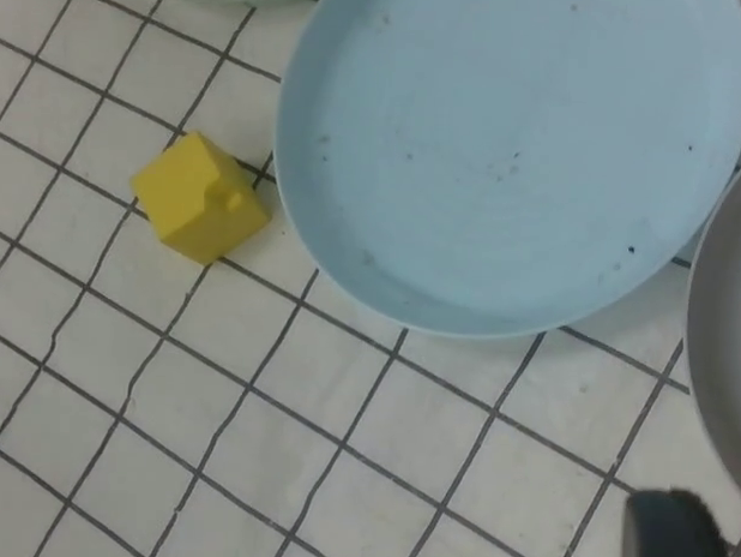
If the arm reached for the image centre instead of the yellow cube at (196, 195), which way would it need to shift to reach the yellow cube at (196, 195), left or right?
Left
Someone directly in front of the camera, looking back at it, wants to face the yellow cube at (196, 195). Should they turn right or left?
Right
